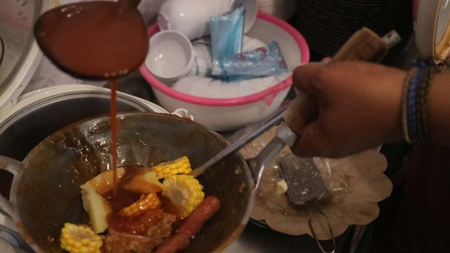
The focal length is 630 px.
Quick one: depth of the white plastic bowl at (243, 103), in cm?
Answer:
About 91.3 cm.
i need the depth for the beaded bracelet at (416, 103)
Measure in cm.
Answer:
About 61.0 cm.
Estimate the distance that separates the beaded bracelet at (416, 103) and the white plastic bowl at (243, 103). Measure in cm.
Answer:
About 33.0 cm.
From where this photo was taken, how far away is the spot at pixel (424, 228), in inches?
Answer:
About 36.0 in.
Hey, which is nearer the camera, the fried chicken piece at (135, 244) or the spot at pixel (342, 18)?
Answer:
The fried chicken piece at (135, 244).
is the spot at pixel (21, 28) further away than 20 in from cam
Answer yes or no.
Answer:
Yes.
